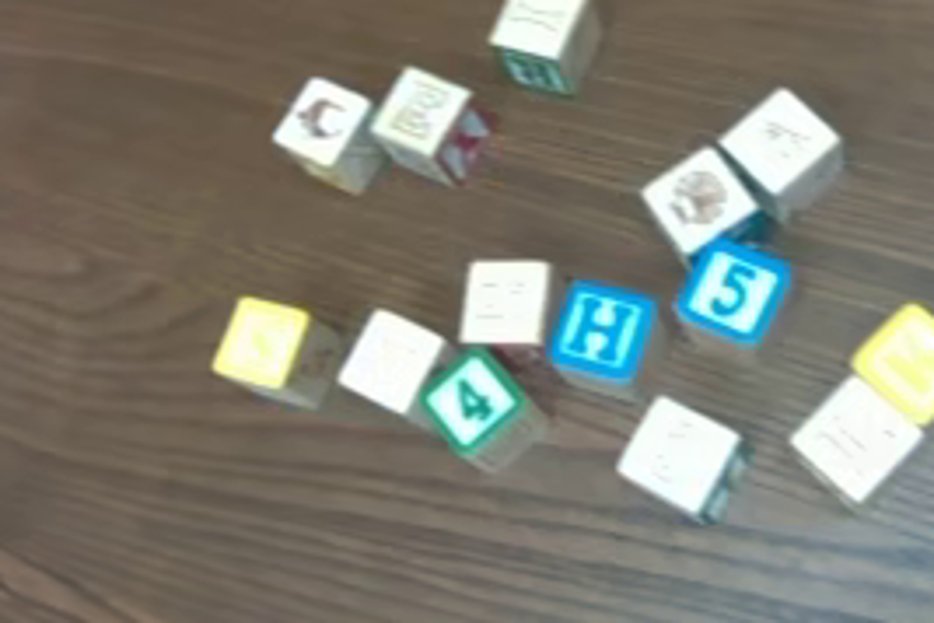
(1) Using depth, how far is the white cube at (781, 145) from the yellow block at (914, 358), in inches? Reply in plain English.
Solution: The distance of the white cube at (781, 145) from the yellow block at (914, 358) is about 3.5 in.
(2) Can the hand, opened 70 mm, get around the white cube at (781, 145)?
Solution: yes
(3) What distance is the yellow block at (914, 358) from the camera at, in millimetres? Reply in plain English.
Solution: From where the picture was taken, the yellow block at (914, 358) is about 356 mm away.
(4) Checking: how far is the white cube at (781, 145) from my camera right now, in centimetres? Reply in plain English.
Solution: In this image, the depth of the white cube at (781, 145) is roughly 39.1 cm.
